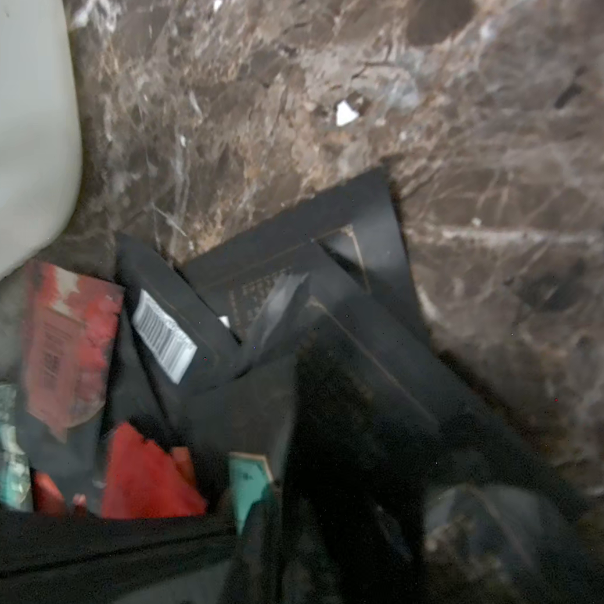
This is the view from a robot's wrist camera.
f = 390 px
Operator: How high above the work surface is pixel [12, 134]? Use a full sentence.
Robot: Relative to the work surface, the height of pixel [12, 134] is 34 mm.
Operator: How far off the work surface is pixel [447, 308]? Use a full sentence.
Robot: Pixel [447, 308] is 0 mm above the work surface.
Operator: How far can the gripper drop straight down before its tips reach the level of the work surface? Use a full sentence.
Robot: The tool tip's height over the work surface is 22 mm.
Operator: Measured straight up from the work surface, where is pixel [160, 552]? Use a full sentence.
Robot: Relative to the work surface, the height of pixel [160, 552] is 34 mm.
